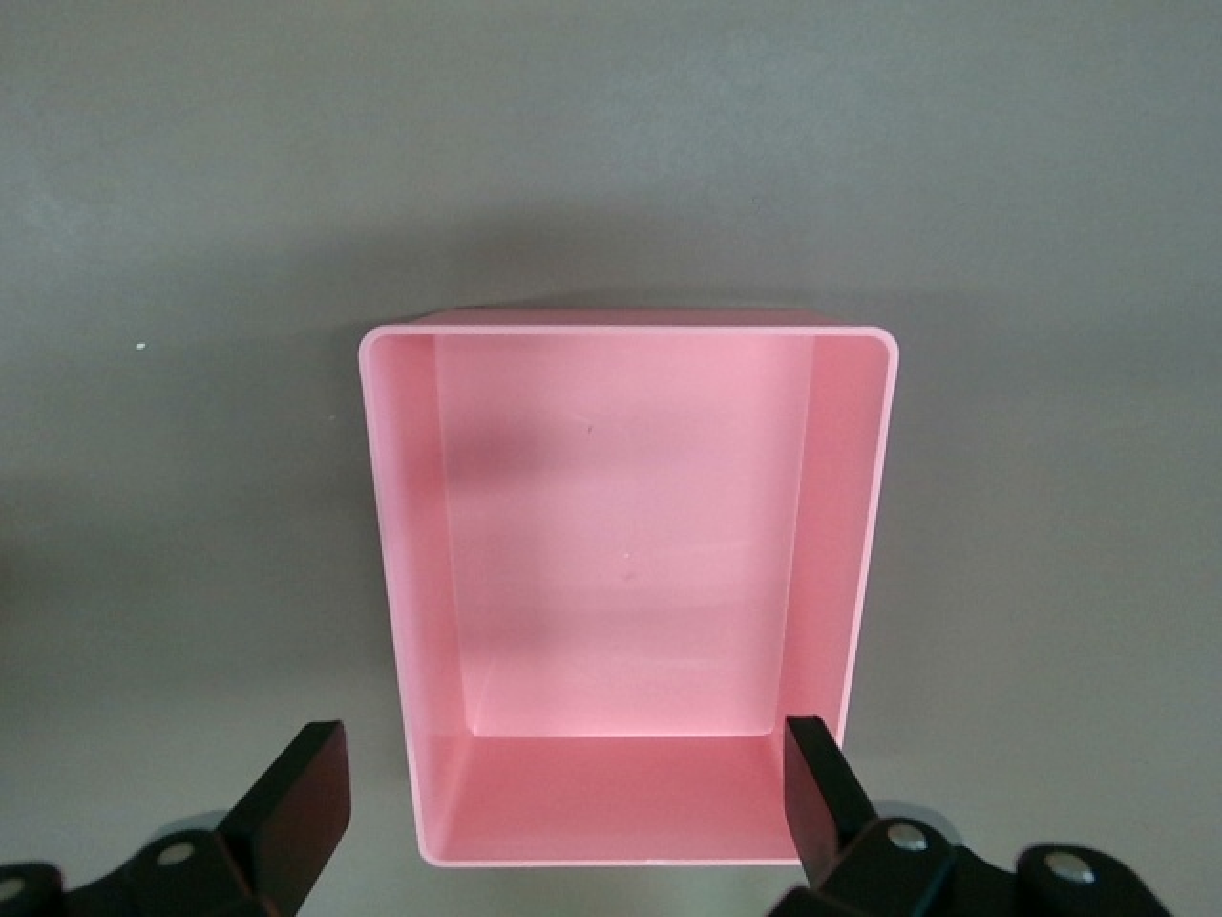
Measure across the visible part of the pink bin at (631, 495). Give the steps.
Real size ≈ 24.1 cm
Edges: (388, 587), (863, 587)
Size in the image = 863 − 388 = 475 px
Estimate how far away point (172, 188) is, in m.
0.39
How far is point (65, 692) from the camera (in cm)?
50.3
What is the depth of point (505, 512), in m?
0.46
